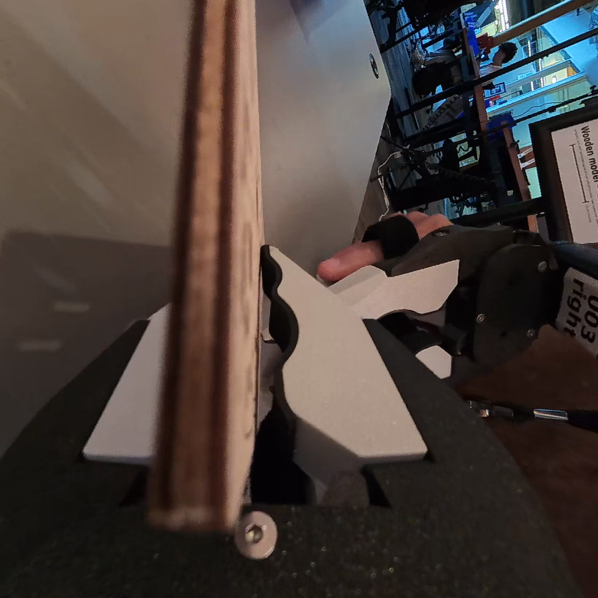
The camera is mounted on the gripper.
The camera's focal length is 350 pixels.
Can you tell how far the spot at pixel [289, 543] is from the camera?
It's 5.0 cm away.
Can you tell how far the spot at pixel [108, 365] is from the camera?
It's 7.7 cm away.
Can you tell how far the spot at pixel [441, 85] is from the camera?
It's 463.9 cm away.
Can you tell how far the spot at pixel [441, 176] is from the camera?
It's 310.2 cm away.
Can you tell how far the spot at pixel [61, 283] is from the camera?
It's 10.3 cm away.
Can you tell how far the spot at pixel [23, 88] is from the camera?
It's 10.0 cm away.
